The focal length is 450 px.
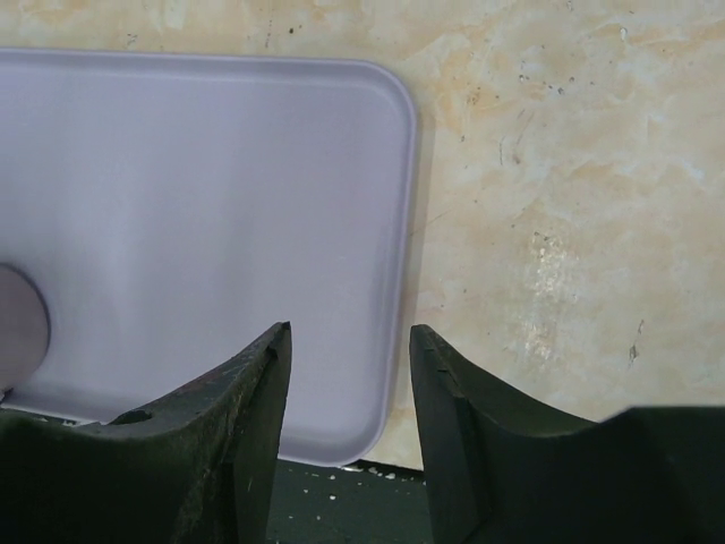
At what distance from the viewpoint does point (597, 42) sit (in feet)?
0.73

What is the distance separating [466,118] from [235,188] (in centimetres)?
13.6

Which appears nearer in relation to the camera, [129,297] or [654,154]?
[654,154]

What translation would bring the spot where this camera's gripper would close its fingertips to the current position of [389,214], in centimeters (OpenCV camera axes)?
(1.8, -5.4, 9.5)

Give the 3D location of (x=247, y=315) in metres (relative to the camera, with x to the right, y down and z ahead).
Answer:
(-0.068, 0.024, 0.263)

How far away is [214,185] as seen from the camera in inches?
10.26

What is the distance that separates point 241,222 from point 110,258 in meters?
0.09

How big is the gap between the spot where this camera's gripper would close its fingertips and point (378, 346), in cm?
10.4

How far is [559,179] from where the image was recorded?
230 millimetres

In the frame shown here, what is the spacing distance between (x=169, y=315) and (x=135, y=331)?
0.03 meters

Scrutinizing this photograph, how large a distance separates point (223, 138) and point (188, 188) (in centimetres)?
3.6

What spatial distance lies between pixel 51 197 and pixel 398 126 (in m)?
0.22

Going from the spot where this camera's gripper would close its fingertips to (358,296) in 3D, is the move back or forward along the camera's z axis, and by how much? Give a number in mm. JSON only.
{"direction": "forward", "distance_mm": 102}

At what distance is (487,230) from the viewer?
23.8cm

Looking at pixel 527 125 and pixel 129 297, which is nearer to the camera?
pixel 527 125

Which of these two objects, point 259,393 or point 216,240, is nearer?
point 259,393

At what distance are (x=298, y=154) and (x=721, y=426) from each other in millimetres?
240

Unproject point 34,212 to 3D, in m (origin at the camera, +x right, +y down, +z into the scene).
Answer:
(-0.210, -0.041, 0.282)

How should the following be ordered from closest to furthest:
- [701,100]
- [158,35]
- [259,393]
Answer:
[259,393] < [701,100] < [158,35]

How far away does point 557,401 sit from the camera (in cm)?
23.8

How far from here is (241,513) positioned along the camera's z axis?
0.09 meters

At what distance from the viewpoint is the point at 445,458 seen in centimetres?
9.7

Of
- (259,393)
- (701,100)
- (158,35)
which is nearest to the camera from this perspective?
(259,393)

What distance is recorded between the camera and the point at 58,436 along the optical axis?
39 mm

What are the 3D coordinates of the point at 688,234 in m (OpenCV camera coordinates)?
(0.165, -0.021, 0.222)

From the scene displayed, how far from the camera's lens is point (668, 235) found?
22.3cm

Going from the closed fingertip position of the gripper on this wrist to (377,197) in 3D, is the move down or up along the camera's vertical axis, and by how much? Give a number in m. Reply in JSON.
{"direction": "up", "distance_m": 0.063}
